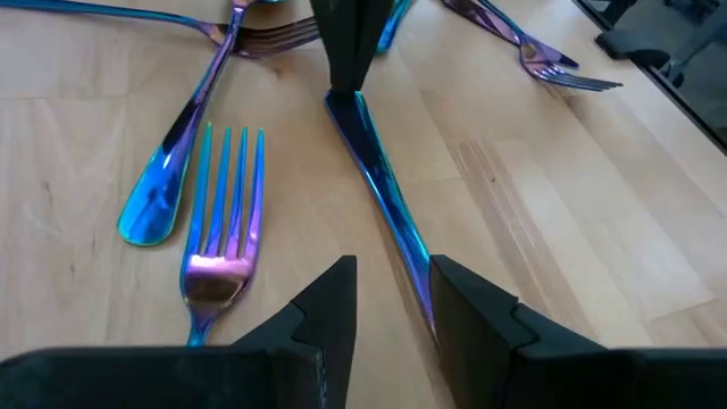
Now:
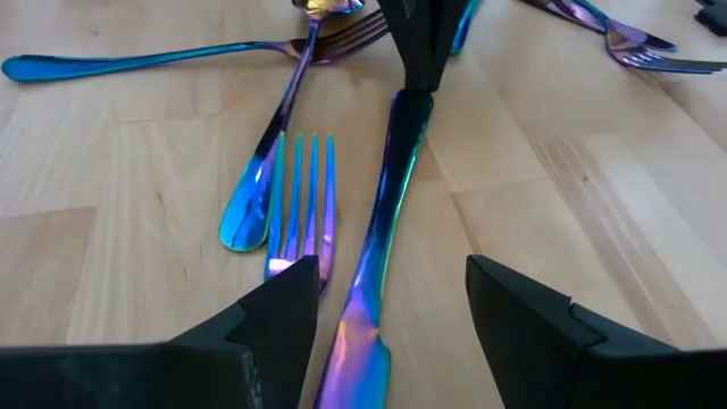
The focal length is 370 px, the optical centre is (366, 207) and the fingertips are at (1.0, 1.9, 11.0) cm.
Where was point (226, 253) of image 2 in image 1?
[124, 248]
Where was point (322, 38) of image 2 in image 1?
[247, 28]
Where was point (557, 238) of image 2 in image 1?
[464, 234]
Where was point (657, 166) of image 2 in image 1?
[556, 172]
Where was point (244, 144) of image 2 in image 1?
[151, 131]
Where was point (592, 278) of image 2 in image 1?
[493, 273]
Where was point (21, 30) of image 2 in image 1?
out of view
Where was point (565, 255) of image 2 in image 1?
[470, 250]
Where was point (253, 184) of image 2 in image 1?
[159, 174]
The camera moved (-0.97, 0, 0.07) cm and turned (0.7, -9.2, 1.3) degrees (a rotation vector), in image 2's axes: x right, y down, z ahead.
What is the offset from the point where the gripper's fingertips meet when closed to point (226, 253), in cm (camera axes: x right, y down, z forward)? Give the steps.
In image 1: (124, 248)
Lens distortion: small
Corrected for the turn = (124, 248) rotated by (-0.7, 9.2, -1.3) degrees = (202, 253)
Shift in x = 202 - 226 = -24 px
Pixels from centre = 202 - 366 = -164 px
Depth = (focal length · move right - pixels from centre · move ahead) / shift = (370 · (-0.97) - (-164) · 0.07) / (-24) = (-358.9 - (-11.48)) / (-24) = -347.42 / (-24) = 14.5 cm
Right of the camera = (x - centre x) · depth / focal length = (226 - 366) · 14.5 / 370 = -5.5 cm
Down from the camera = (y - centre y) · depth / focal length = (253 - 207) · 14.5 / 370 = 1.8 cm
Offset = (right, down, depth) - fingertips = (-5.5, 1.8, 14.5) - (1.0, 1.9, 11.0) = (-6.5, -0.1, 3.5) cm
Between the fingers? no
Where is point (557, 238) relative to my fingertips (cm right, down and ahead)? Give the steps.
In image 1: (464, 234)
Lens distortion: small
Corrected for the turn = (464, 234) rotated by (-0.7, 9.2, -1.3) degrees = (532, 237)
Shift in x = 532 - 557 = -25 px
Pixels from centre = 532 - 366 = 166 px
Depth = (focal length · move right - pixels from centre · move ahead) / shift = (370 · (-0.97) - 166 · 0.07) / (-25) = (-358.9 - 11.62) / (-25) = -370.52 / (-25) = 14.8 cm
Right of the camera = (x - centre x) · depth / focal length = (557 - 366) · 14.8 / 370 = 7.6 cm
Down from the camera = (y - centre y) · depth / focal length = (238 - 207) · 14.8 / 370 = 1.2 cm
Offset = (right, down, depth) - fingertips = (7.6, 1.2, 14.8) - (1.0, 1.9, 11.0) = (6.6, -0.7, 3.8) cm
Between the fingers? no
